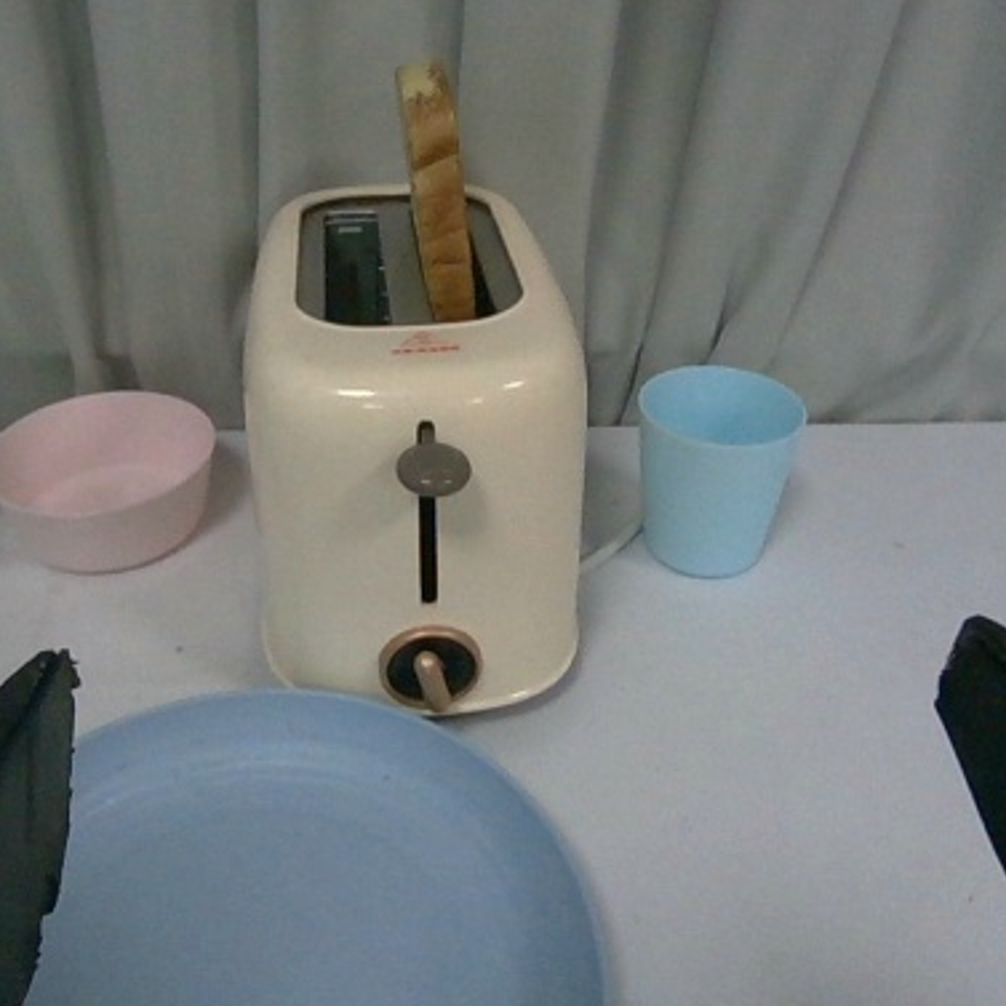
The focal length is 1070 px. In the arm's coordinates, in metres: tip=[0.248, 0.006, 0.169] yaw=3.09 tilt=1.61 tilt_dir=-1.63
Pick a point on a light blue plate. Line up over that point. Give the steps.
Light blue plate: pixel (302, 889)
Going straight down, the gripper lands: below the image
Error right in the image ≈ -0.042 m
Error up in the image ≈ 0.170 m
Image right, in the arm's axes = (cos(yaw), sin(yaw)) = (cos(3.09), sin(3.09)) = (-0.999, 0.052)
Image up, in the arm's axes = (-sin(yaw), cos(yaw)) = (-0.052, -0.999)
Move = error right · image right + error up · image up = -0.042 · (-0.999, 0.052) + 0.170 · (-0.052, -0.999) = (0.033, -0.172) m
Goal = tip + move = (0.248, 0.006) + (0.033, -0.172) = (0.281, -0.166) m
Length of the move = √(0.033² + (-0.172)²) = 0.175 m
Lined up already (within 0.02 m)? 0.175 ≥ 0.02, so no
